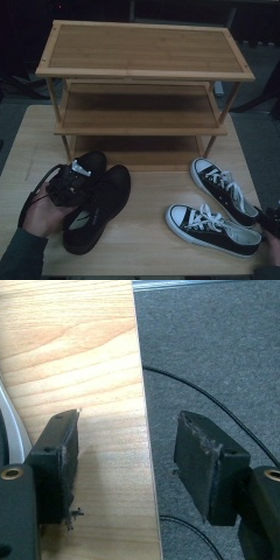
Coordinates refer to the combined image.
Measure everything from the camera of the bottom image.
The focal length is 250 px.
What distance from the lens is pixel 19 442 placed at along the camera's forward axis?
3.47 inches

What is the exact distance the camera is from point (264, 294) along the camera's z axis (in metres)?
1.15

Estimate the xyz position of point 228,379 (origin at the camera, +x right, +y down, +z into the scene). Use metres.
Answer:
(0.296, -0.138, 0.919)

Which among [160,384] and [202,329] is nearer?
[160,384]

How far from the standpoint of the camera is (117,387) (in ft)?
0.42

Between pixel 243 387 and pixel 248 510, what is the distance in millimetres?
897

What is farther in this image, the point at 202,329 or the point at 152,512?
the point at 202,329

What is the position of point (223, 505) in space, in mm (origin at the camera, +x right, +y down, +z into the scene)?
(24, 25, 78)

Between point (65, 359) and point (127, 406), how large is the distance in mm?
47

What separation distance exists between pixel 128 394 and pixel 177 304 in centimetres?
111.5

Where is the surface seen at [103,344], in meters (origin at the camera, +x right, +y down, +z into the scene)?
(-0.021, -0.043, 0.143)

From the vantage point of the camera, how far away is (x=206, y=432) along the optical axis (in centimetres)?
8.5

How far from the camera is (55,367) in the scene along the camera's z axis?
13.5 centimetres

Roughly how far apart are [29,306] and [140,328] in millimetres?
942

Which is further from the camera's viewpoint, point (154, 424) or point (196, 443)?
point (154, 424)

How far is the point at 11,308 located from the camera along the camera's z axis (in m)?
0.16

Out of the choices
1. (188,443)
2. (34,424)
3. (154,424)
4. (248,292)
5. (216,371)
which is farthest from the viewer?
(248,292)

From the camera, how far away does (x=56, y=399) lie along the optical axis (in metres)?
0.12

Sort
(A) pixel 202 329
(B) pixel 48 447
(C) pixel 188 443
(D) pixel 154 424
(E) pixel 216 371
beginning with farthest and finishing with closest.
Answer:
1. (A) pixel 202 329
2. (E) pixel 216 371
3. (D) pixel 154 424
4. (C) pixel 188 443
5. (B) pixel 48 447

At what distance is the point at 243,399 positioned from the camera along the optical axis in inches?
34.59

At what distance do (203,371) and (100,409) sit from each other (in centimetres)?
86.6

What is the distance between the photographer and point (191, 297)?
1.14 meters

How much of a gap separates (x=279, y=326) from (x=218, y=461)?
3.784 ft
